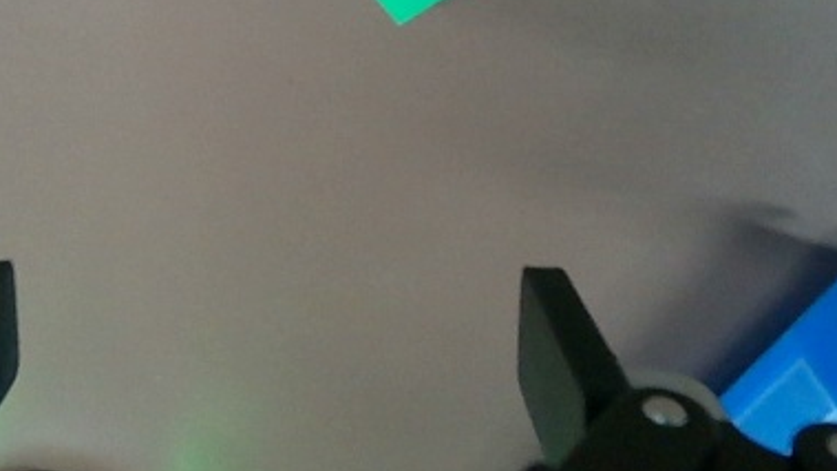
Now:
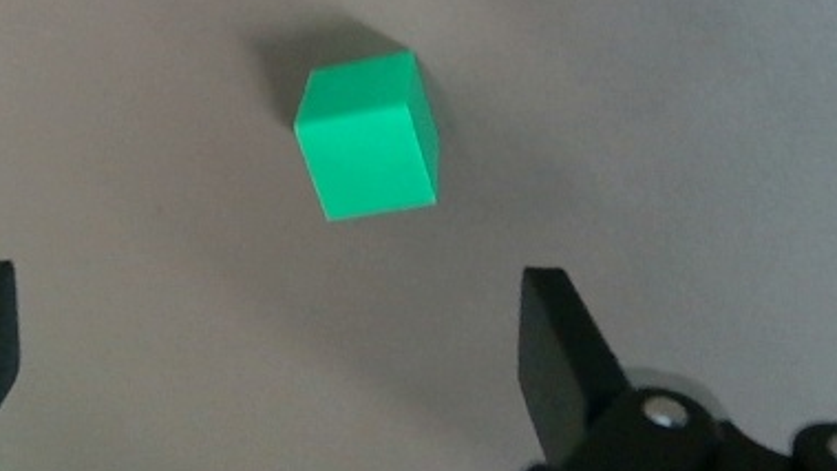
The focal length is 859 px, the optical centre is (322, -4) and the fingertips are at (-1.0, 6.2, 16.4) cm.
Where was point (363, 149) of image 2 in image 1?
out of view
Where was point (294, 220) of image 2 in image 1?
[377, 36]
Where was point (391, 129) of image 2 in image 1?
out of view
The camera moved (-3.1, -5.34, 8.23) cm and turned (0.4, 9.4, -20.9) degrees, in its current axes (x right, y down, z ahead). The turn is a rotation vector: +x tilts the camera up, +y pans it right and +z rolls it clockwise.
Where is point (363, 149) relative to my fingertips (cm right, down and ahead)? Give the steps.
Match in image 1: out of view, so can't triangulate
Depth by eye ≈ 24.4 cm
Right of the camera = (x − centre x) × depth / focal length = (363 − 322) × 24.4 / 859 = 1.2 cm
Down from the camera = (y − centre y) × depth / focal length = (149 − (-4)) × 24.4 / 859 = 4.3 cm
From the fingertips = (right, down, depth) − fingertips = (1.2, 4.3, 24.4) − (-1.0, 6.2, 16.4) = (2.2, -1.9, 8.0) cm
Between the fingers? no
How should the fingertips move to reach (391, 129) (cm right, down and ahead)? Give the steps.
Match in image 1: out of view, so can't triangulate
Depth by eye ≈ 24.0 cm
Right of the camera = (x − centre x) × depth / focal length = (391 − 322) × 24.0 / 859 = 1.9 cm
Down from the camera = (y − centre y) × depth / focal length = (129 − (-4)) × 24.0 / 859 = 3.7 cm
From the fingertips = (right, down, depth) − fingertips = (1.9, 3.7, 24.0) − (-1.0, 6.2, 16.4) = (2.9, -2.5, 7.6) cm
Between the fingers? no
